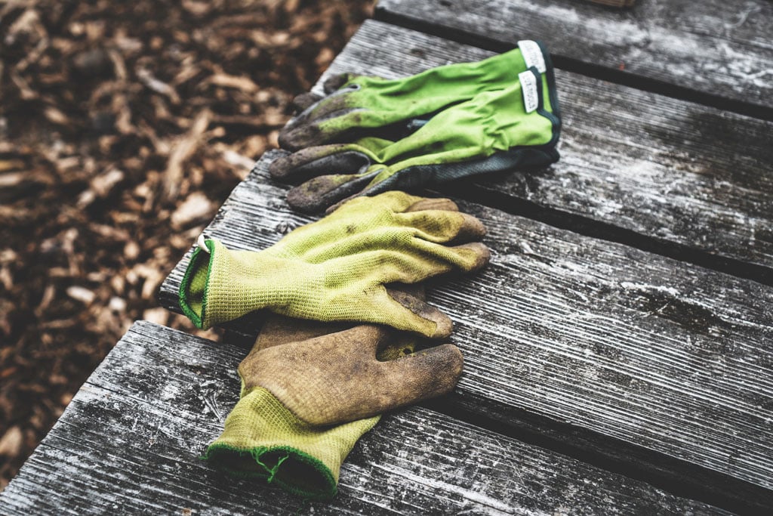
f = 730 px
Could you figure out which of the glove cuff located at <284, 446> and the dirty work glove located at <342, 265> is farther away? Answer: dirty work glove
Guess how far the brown leather palm located at <349, 375> is from the lens. [cm] Number only. Answer: 48.4
